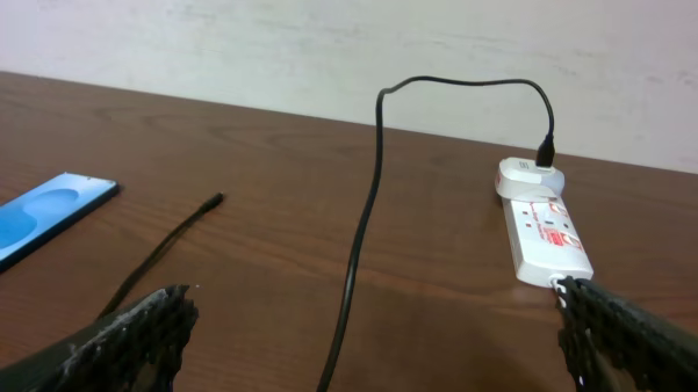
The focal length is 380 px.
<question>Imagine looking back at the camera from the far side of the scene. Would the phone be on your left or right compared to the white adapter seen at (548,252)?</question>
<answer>Right.</answer>
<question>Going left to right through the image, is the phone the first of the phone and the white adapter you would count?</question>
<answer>Yes.</answer>
